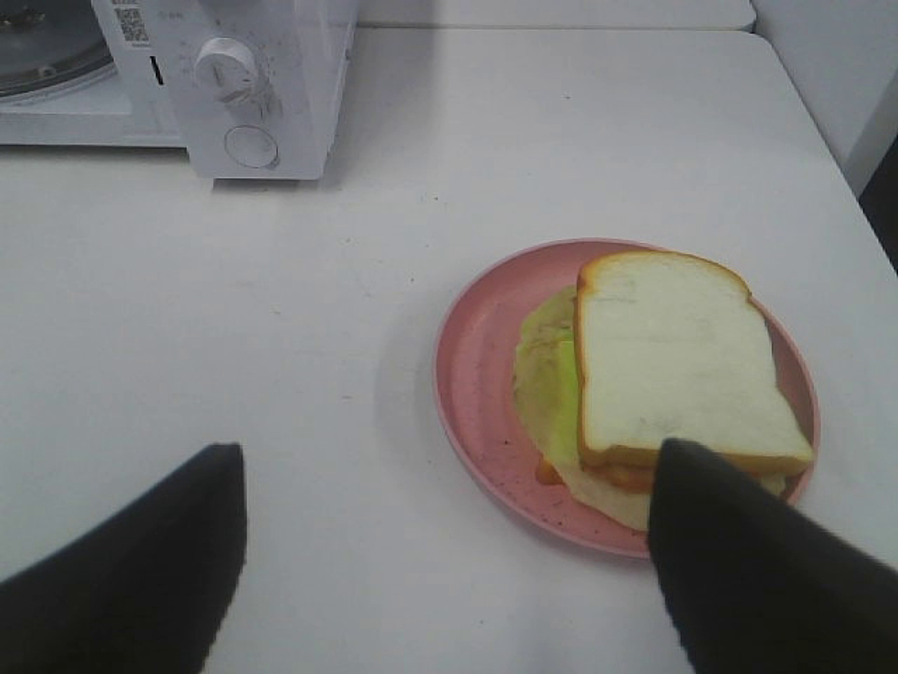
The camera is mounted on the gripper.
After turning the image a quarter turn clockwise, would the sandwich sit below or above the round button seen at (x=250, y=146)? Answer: below
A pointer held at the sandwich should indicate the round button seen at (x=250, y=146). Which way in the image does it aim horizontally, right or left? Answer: left
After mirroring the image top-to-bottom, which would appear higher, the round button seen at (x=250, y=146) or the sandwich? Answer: the sandwich
